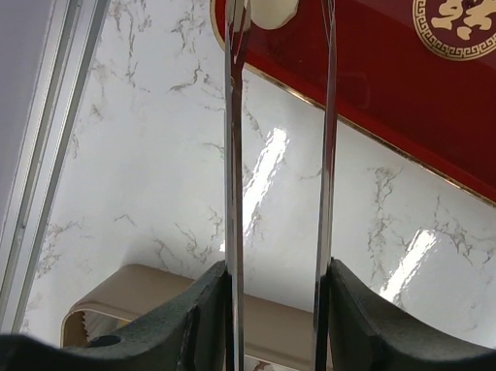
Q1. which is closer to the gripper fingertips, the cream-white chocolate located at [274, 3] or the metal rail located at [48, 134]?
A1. cream-white chocolate

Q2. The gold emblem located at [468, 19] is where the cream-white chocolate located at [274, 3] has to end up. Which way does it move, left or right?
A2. right

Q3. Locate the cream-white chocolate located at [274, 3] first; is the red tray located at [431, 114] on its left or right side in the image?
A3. right

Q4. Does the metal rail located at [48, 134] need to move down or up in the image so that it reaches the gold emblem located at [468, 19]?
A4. up

